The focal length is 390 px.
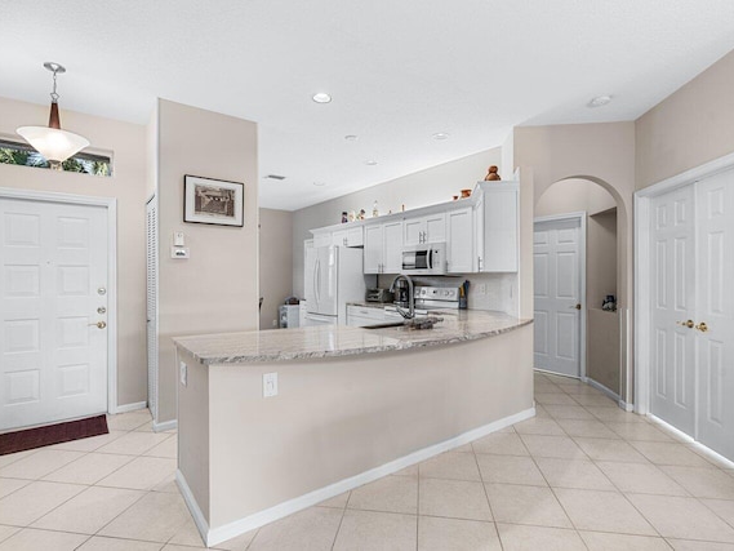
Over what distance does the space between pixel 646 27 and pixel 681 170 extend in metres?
1.27

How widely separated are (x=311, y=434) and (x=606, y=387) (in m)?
3.67

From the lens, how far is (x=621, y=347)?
3.91m

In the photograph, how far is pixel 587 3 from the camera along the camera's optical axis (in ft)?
7.02

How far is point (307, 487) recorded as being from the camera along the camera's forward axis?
2168 millimetres

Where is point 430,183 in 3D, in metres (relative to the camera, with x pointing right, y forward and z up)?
(0.87, 5.39, 1.26)

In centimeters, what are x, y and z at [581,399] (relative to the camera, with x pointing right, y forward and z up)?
(227, 415, -131)

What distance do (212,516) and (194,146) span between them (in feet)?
9.52

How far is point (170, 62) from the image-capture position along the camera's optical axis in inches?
107

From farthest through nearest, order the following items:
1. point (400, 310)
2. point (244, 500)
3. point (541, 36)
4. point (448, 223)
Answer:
point (448, 223), point (400, 310), point (541, 36), point (244, 500)

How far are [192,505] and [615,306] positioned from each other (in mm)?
4454

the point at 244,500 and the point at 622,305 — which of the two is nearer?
the point at 244,500

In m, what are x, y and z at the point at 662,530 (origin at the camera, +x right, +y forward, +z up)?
(1.50, 1.99, -1.30)

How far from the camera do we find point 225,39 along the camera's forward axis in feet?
8.08

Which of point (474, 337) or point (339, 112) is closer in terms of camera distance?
point (474, 337)

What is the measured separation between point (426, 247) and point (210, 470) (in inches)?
141

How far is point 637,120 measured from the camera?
12.0 ft

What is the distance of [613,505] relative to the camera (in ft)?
7.24

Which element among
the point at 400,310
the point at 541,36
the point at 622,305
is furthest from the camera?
the point at 622,305

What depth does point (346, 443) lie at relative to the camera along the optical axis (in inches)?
91.4

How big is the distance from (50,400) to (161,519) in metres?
2.26

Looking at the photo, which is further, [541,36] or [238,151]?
[238,151]

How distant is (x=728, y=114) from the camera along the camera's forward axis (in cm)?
263
